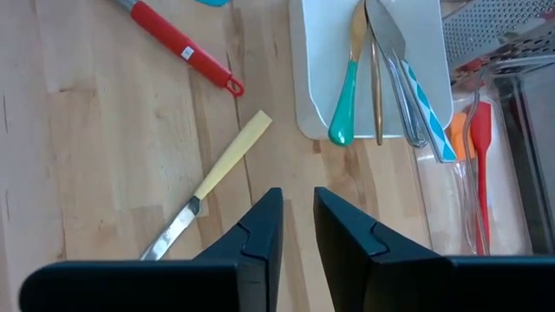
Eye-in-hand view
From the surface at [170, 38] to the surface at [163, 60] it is two centimetres.
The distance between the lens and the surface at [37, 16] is twenty-seven centimetres.
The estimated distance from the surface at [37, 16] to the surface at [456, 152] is forty-eight centimetres.
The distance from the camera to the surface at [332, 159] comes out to thirty-two centimetres.
